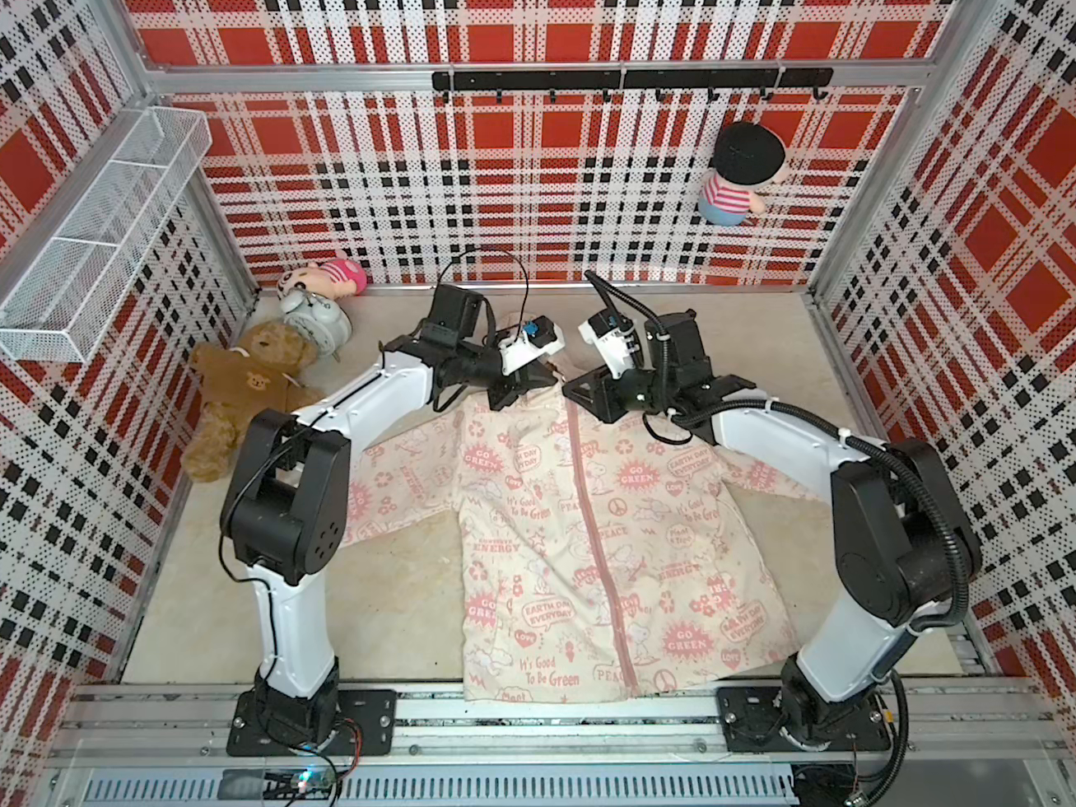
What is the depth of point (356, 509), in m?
0.924
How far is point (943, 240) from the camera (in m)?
0.930
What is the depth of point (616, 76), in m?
0.897
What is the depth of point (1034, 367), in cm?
77.1
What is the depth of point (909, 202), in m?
1.009
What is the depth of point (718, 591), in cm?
84.3
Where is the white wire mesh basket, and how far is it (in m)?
(60, 307), 0.697 m
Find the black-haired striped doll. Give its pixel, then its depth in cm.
(747, 155), 94.2 cm
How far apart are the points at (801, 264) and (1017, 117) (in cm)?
47.0
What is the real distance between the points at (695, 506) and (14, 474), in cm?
88.3
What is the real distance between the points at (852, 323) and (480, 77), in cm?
84.1
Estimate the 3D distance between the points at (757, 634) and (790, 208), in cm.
75.5
